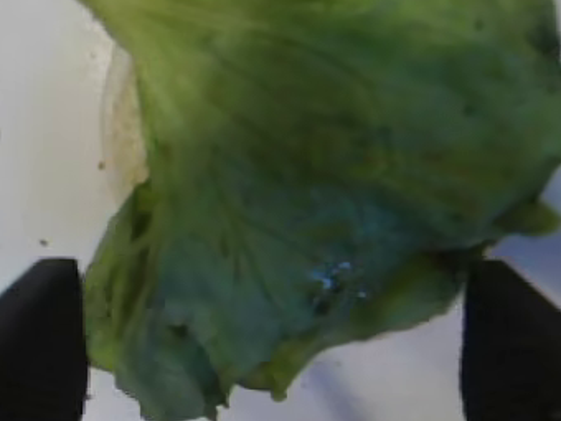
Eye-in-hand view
To get the tool pointing straight at the bun near (124, 124), which way do I go and by how much?
(1) 3.3 centimetres right and 0.4 centimetres up
(2) 3.3 centimetres left and 0.4 centimetres up
(2) 3.3 centimetres left and 0.4 centimetres up

Suppose you drive the end effector forward by 4 centimetres. Would you still come up short of the bun near (124, 124)?
(1) Yes
(2) No
(1) Yes

